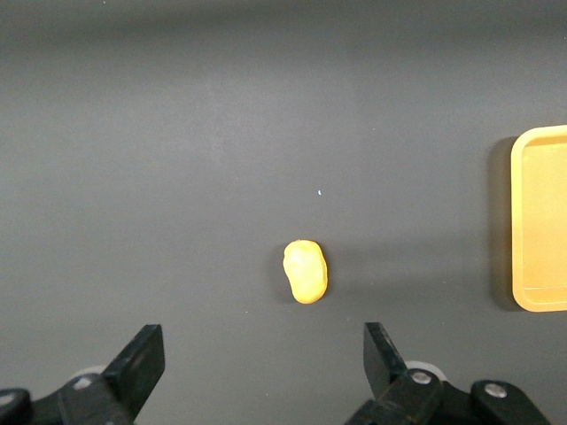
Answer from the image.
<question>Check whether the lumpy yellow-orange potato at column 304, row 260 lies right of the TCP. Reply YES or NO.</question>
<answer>YES</answer>
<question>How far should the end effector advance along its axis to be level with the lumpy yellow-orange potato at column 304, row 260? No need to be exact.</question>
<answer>32 cm</answer>
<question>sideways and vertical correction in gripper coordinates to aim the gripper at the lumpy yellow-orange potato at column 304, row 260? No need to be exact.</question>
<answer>4 cm right, 3 cm down</answer>
